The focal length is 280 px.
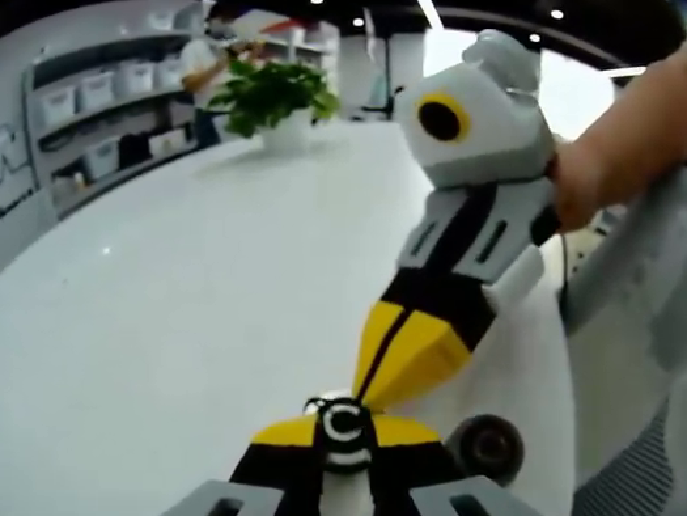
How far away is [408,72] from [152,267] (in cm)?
506.6

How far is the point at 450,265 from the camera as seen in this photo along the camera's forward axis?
121 millimetres

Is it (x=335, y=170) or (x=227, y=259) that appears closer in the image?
(x=227, y=259)

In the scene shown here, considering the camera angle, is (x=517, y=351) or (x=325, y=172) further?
(x=325, y=172)

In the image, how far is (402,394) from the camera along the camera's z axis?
0.101 metres

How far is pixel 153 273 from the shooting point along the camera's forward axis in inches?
10.39

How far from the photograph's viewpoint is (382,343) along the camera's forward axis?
4.54 inches

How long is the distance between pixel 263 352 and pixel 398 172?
1.524 ft

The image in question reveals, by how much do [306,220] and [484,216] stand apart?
256 mm

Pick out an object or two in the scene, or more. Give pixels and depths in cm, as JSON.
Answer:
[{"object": "small metal wheel", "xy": [342, 422], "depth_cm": 11.5}]

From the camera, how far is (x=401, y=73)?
3.992 meters

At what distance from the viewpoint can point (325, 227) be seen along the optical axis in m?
0.331

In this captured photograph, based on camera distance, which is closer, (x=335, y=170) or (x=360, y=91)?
(x=335, y=170)

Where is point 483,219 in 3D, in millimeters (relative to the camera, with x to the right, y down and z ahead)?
(67, -20, 121)

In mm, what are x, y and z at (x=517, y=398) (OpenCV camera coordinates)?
(112, 85, 134)

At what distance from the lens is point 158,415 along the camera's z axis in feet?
0.417

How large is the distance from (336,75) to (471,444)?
16.242 ft

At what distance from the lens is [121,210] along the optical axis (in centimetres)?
50.6
